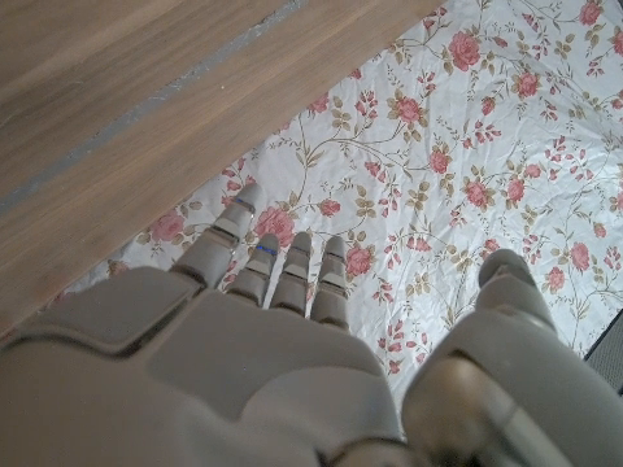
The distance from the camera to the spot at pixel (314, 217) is five hundred eighty-nine millimetres.
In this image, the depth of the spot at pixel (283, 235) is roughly five hundred seventy-one millimetres.
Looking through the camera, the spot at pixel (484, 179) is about six hundred seventy-two millimetres away.
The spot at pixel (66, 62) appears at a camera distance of two hundred four millimetres.
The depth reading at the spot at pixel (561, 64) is seven hundred forty-nine millimetres.
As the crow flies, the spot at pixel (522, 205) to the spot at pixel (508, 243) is ninety-five millimetres.
